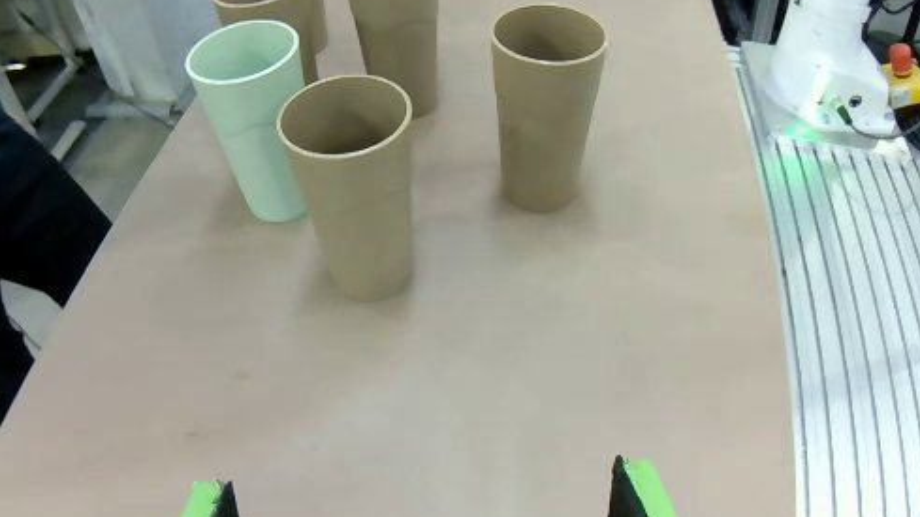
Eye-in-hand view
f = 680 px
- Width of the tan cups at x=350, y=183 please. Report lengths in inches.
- 2.9 in
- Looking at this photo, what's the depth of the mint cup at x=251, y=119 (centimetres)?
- 50.0 cm
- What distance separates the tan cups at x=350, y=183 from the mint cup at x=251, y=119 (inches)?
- 4.9 in
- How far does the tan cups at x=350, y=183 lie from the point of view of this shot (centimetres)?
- 42.3 cm
